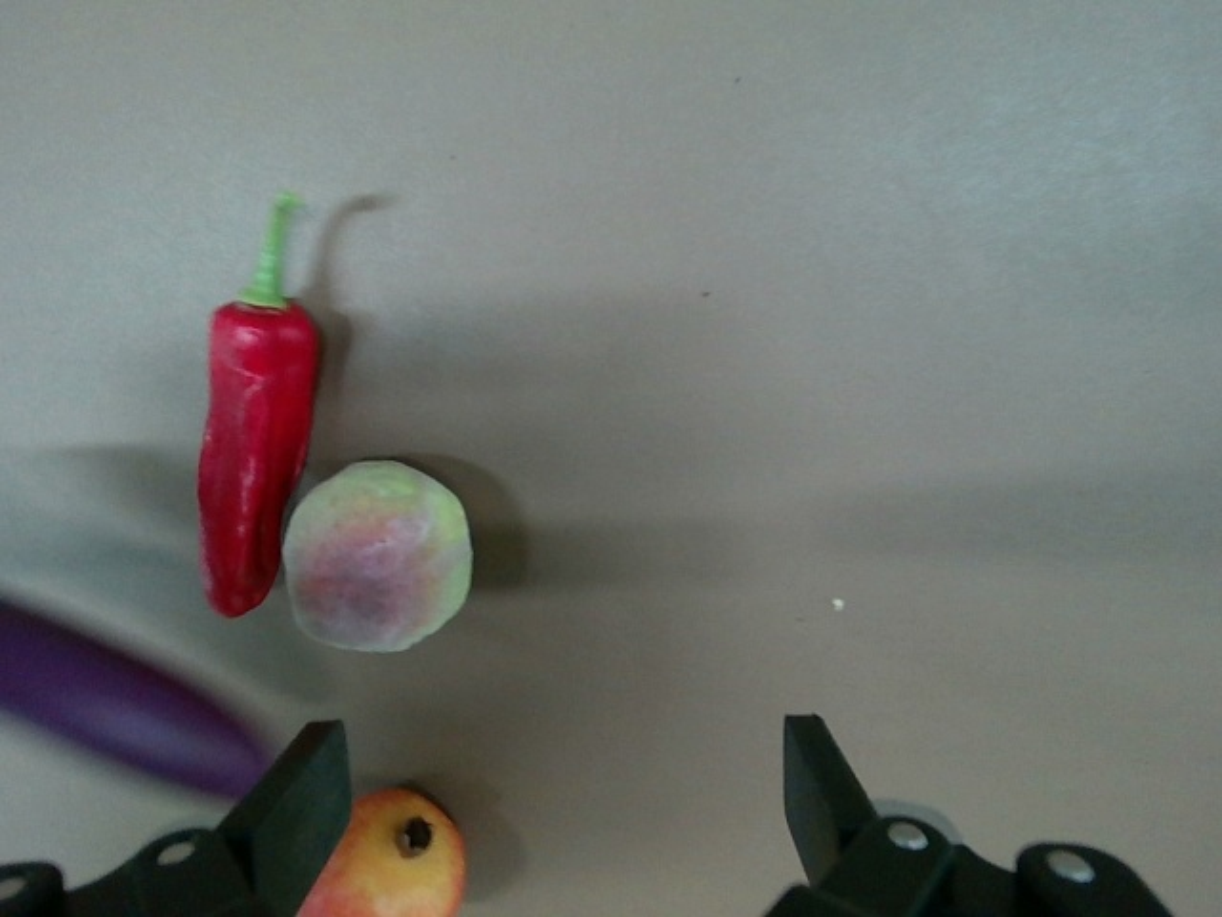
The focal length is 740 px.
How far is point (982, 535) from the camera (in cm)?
29.1
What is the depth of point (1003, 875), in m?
0.102
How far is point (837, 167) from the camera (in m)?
0.265
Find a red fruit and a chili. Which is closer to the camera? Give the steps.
Red fruit: pixel (392, 858), depth ≈ 32.8 cm
Chili: pixel (254, 459), depth ≈ 29.5 cm
Depths: 29.5 < 32.8
Closer to the camera: chili
